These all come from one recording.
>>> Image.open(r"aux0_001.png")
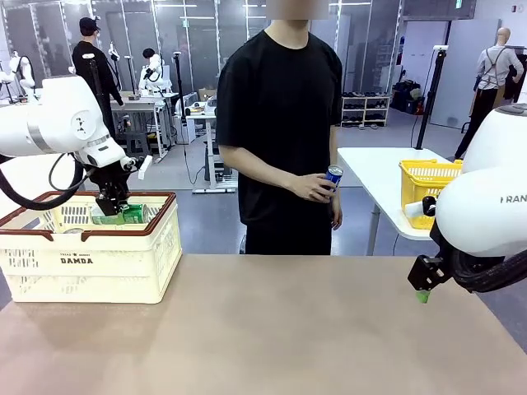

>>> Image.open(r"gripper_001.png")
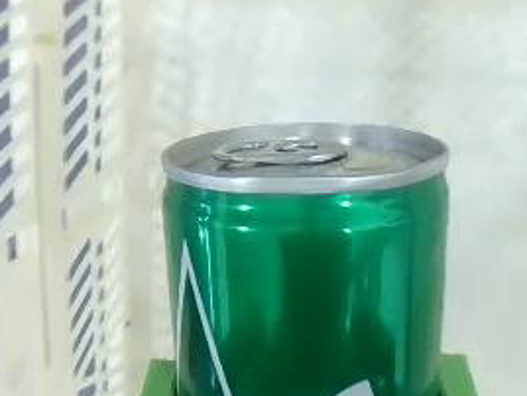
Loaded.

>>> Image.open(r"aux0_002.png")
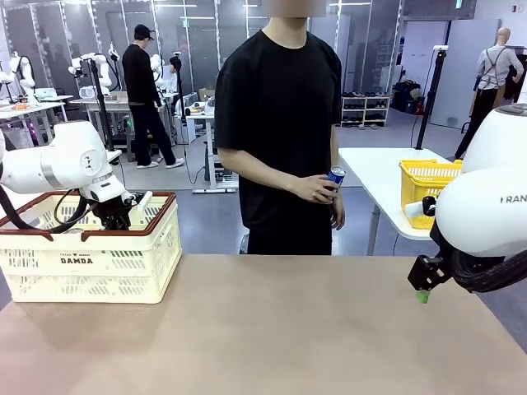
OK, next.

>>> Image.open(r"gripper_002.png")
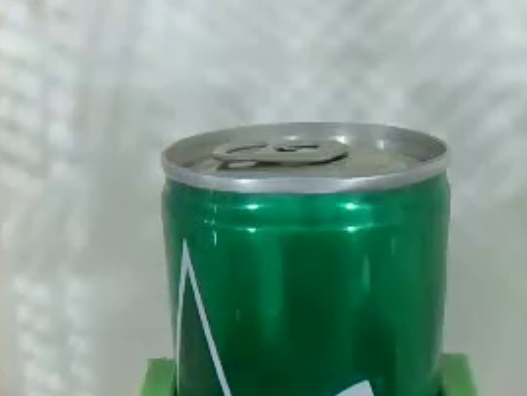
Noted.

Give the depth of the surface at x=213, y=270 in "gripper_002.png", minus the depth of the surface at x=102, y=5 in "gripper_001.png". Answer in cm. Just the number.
-17.5
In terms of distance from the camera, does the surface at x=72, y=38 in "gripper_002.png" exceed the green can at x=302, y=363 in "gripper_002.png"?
yes
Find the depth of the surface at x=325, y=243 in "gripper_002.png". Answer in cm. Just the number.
10.7
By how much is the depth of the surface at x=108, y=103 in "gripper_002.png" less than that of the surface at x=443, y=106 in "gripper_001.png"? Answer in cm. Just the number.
8.5
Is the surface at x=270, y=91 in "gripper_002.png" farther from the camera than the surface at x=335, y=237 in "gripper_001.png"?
yes
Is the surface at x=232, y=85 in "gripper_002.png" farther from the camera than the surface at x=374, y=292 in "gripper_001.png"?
yes
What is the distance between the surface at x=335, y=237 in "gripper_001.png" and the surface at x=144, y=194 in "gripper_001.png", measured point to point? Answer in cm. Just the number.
24.3
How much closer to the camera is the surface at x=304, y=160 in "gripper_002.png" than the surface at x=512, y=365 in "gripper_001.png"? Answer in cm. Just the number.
21.0
